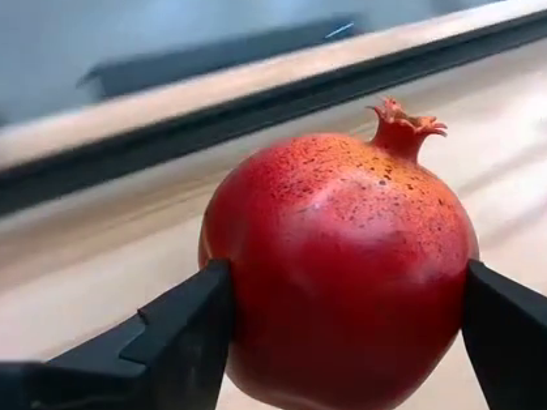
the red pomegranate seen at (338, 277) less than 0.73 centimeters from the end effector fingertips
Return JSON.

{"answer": false}

